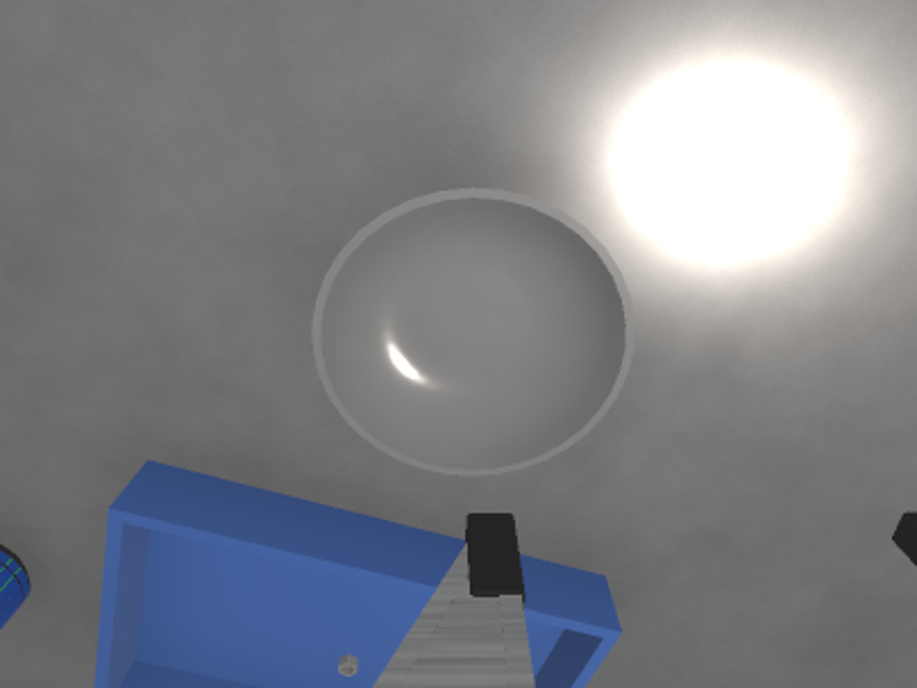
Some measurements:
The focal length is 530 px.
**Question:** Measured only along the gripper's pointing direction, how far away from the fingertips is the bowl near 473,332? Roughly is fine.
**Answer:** Close to 11 centimeters.

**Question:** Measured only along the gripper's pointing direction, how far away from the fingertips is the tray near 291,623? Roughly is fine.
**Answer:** Close to 11 centimeters.

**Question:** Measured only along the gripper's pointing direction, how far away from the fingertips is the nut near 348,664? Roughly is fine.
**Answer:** Close to 11 centimeters.

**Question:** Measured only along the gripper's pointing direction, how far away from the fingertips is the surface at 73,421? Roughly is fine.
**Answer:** Close to 12 centimeters.

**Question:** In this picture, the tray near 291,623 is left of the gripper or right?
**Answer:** It's left for the tray near 291,623.

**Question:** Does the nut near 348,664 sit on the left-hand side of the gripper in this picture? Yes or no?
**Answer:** yes

